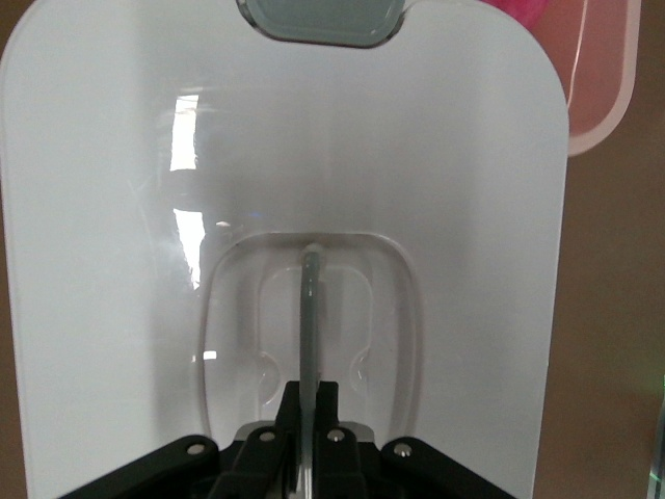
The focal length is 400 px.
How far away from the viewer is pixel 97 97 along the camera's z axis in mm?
170

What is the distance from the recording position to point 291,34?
17.0 cm

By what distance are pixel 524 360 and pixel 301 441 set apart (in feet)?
0.467

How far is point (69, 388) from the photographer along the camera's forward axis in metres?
0.184

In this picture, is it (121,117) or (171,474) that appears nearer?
(171,474)

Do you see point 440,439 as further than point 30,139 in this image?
Yes

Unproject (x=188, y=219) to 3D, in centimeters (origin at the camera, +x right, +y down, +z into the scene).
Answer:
(-6.8, -1.6, 18.7)

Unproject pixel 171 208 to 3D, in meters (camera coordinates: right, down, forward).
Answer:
(-0.076, -0.021, 0.186)

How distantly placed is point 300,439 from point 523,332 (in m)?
0.141

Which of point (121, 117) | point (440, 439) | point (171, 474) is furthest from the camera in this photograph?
point (440, 439)

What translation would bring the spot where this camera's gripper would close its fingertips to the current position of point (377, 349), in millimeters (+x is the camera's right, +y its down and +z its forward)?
(32, -12, 48)

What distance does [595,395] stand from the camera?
1.254 ft

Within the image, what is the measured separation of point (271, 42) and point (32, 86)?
0.099 meters

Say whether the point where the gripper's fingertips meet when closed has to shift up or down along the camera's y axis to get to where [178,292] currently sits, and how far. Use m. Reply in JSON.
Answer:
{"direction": "up", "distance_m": 0.044}

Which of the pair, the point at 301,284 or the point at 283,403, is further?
the point at 301,284

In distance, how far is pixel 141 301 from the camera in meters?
0.191

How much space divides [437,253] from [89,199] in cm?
16.7

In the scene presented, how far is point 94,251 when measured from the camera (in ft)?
0.595

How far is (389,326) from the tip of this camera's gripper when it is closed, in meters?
0.065

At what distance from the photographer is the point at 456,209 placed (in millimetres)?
205

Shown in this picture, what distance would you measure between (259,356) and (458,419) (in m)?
0.114

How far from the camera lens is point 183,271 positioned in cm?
19.1

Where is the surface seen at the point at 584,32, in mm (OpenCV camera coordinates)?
(167, -149, 269)

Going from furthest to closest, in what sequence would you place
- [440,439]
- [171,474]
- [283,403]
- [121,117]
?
[440,439] > [121,117] > [283,403] > [171,474]

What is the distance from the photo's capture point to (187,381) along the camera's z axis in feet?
0.652

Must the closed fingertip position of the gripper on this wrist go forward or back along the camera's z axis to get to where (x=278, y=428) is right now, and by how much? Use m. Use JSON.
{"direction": "back", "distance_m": 0.042}

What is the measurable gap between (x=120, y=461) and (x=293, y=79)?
197 mm
